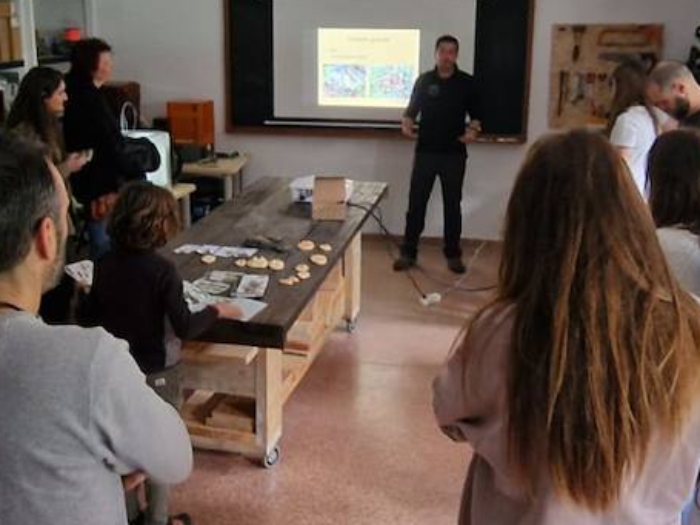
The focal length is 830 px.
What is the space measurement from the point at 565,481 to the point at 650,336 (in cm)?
25

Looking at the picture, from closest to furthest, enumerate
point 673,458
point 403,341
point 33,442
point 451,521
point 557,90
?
point 33,442, point 673,458, point 451,521, point 403,341, point 557,90

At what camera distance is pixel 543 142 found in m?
1.31

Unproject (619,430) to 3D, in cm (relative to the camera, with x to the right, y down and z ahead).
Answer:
(38, 24, 122)

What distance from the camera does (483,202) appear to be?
6339 mm

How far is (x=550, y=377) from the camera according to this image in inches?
47.5

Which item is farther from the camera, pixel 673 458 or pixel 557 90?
pixel 557 90

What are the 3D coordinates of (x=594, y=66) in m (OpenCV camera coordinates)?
(1.71, -1.39, 5.82)

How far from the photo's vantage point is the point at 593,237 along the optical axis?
1199mm

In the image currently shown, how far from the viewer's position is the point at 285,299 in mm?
2911

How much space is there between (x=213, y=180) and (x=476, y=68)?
2123 mm

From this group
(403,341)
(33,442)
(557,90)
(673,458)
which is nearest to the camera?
(33,442)

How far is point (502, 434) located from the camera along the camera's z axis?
4.23 feet

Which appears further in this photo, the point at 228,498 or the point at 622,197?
the point at 228,498

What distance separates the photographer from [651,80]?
356 centimetres

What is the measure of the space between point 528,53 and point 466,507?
494 cm

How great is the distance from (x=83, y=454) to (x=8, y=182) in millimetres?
381

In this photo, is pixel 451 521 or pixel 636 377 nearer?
pixel 636 377

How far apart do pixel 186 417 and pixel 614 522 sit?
90.0 inches

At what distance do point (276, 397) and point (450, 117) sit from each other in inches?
118

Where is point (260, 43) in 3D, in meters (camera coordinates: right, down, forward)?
(-0.69, -1.68, 6.23)

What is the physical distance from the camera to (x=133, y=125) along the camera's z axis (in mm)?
6183

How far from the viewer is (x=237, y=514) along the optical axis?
9.80ft
